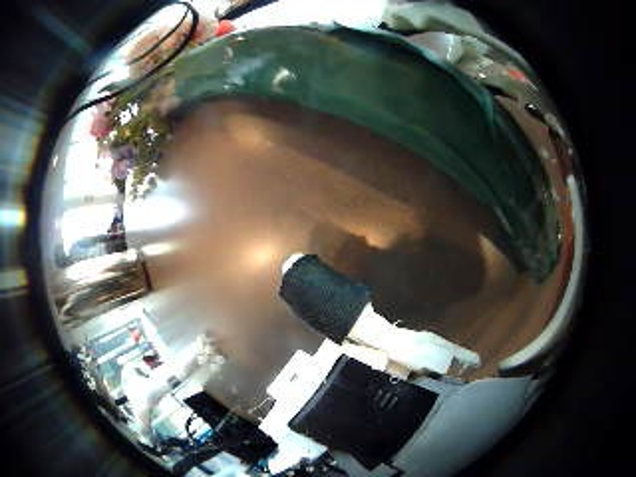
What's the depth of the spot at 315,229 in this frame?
6.8 cm from the camera.

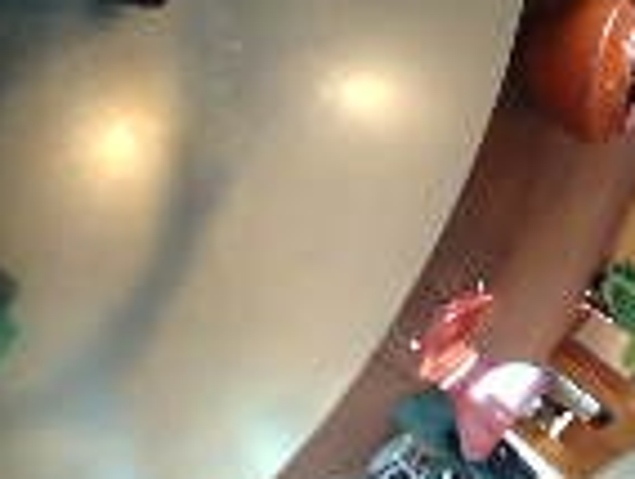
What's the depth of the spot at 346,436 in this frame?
207.9 cm from the camera.

